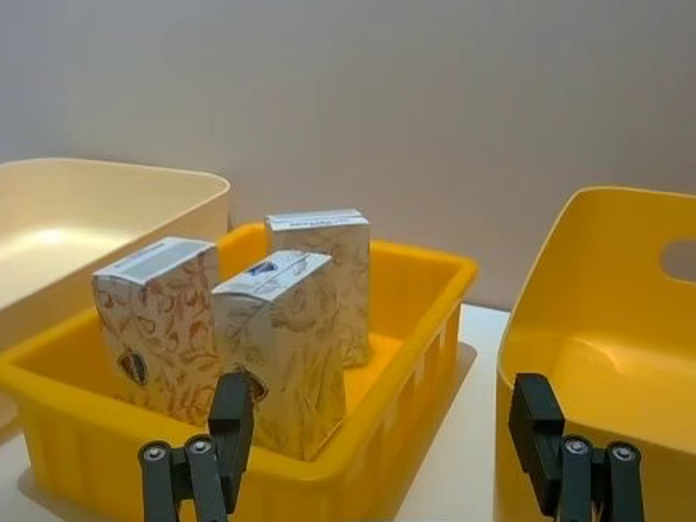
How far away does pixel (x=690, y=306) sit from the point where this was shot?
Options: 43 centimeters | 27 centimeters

43 centimeters

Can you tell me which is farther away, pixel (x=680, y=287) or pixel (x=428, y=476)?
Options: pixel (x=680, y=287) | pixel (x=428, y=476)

pixel (x=680, y=287)

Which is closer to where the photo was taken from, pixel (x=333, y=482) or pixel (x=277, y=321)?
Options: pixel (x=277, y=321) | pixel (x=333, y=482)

pixel (x=333, y=482)

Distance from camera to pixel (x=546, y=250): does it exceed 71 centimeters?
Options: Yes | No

No

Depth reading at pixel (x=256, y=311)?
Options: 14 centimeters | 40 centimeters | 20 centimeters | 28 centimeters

28 centimeters

